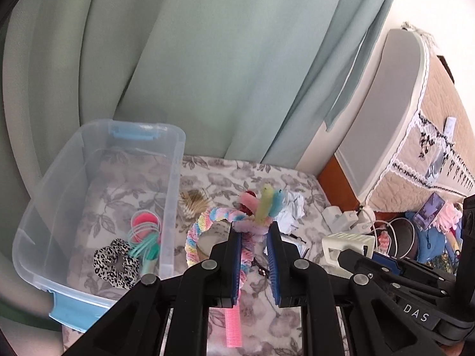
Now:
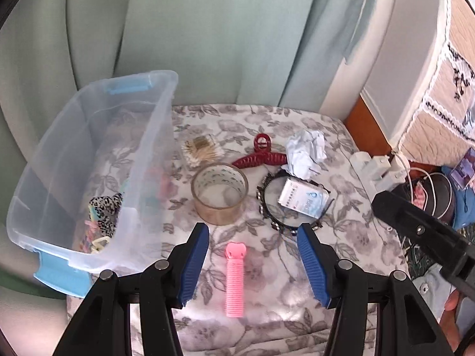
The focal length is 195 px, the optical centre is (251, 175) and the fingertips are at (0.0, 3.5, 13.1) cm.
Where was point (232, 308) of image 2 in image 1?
[232, 339]
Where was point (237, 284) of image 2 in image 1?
[235, 318]
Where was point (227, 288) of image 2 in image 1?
[226, 322]
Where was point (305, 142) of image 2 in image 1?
[288, 203]
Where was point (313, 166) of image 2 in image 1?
[294, 222]
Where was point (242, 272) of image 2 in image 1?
[238, 310]
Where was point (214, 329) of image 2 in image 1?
out of view
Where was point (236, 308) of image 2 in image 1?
[235, 339]
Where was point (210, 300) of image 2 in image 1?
[211, 334]
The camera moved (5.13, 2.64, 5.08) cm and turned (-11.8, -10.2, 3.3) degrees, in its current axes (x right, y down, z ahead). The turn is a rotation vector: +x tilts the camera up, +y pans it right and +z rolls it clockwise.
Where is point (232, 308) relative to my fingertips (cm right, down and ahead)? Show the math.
Same point in image 1: (232, 339)
Lens distortion: significant, but it mostly cancels in the depth
With the camera's turn undone = (232, 339) rotated by (11.8, 10.2, -3.3) degrees = (274, 280)
Parallax in x = 274 - 232 = 42 px
Pixels from centre = 274 - 251 = 23 px
Depth = (focal length * move right - pixels from centre * move ahead) / parallax = (195 * 5.13 - 23 * 5.08) / 42 = (1000.35 - 116.84) / 42 = 883.51 / 42 = 21.0 cm
Right of the camera: about -2.5 cm
Down from the camera: about 17.2 cm
Offset = (right, down, depth) - fingertips = (-2.5, 17.2, 21.0) - (0.0, 3.5, 13.1) = (-2.5, 13.7, 7.9) cm
Is that point where the fingertips would close? no
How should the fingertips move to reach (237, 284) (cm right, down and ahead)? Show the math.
Same point in image 1: (235, 318)
Lens distortion: significant, but it mostly cancels in the depth
With the camera's turn undone = (235, 318) rotated by (11.8, 10.2, -3.3) degrees = (276, 264)
Parallax in x = 276 - 237 = 39 px
Pixels from centre = 276 - 251 = 25 px
Depth = (focal length * move right - pixels from centre * move ahead) / parallax = (195 * 5.13 - 25 * 5.08) / 39 = (1000.35 - 127) / 39 = 873.35 / 39 = 22.4 cm
Right of the camera: about -1.8 cm
Down from the camera: about 14.1 cm
Offset = (right, down, depth) - fingertips = (-1.8, 14.1, 22.4) - (0.0, 3.5, 13.1) = (-1.8, 10.6, 9.3) cm
Is that point where the fingertips would close? no
